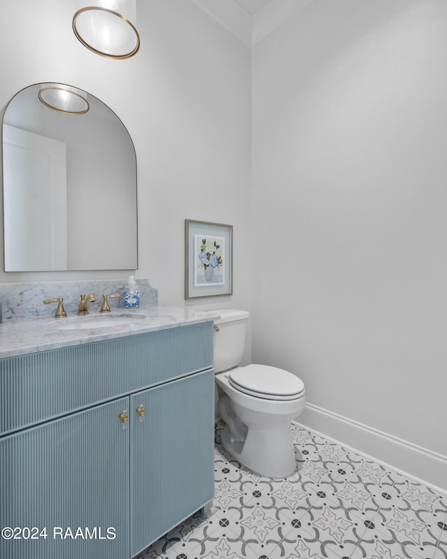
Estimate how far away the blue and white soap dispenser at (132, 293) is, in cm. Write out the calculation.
Endpoints: (132, 275), (132, 308)
Physical size ~ 17.1 cm
Size in the image = 308 - 275 = 33 px
Focal length ~ 290 px
Distance from the camera = focal length * physical size / size in the image = 290 * 17.1 / 33 = 150.3 cm
